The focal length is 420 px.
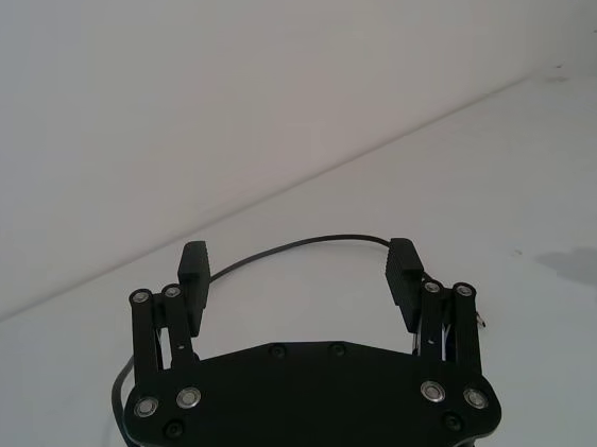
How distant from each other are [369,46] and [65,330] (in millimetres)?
492

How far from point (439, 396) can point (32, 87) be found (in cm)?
40.7

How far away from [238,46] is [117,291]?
0.297m

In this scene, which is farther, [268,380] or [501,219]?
[501,219]

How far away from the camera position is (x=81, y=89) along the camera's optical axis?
0.383 metres

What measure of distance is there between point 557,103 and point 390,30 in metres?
0.287

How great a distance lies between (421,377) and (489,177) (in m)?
0.420

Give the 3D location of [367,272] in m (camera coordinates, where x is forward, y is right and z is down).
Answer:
(0.381, 0.061, 0.044)

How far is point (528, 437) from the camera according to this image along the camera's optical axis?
0.229 m

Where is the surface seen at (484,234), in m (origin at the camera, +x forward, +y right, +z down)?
(0.384, 0.169, 0.010)

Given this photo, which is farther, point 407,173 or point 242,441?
point 407,173

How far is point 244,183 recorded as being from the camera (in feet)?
1.697

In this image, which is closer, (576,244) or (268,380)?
(268,380)

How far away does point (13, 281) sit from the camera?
40.9 centimetres

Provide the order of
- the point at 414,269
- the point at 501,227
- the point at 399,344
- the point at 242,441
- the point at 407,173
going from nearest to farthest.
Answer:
the point at 242,441 < the point at 414,269 < the point at 399,344 < the point at 501,227 < the point at 407,173

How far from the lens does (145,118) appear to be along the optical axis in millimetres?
424

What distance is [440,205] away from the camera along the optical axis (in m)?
0.445

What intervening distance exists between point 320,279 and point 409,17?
41.3cm

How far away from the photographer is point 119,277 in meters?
0.458

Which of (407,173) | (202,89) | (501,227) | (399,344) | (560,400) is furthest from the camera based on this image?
(407,173)

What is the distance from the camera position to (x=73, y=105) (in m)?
0.384

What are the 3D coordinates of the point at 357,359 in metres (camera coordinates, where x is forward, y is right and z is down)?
(0.119, 0.017, 0.038)

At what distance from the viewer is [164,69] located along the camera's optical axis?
0.417 metres
